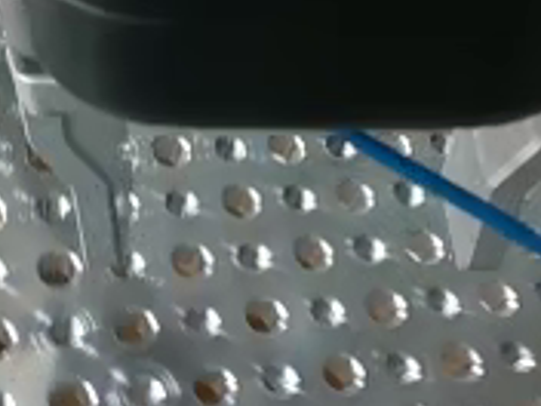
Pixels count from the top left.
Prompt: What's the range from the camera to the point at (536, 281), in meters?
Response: 0.224 m

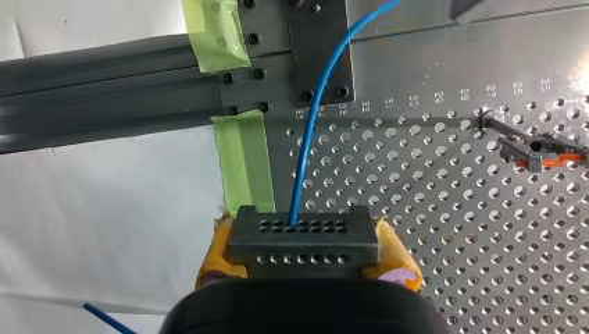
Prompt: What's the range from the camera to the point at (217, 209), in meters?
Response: 0.419 m

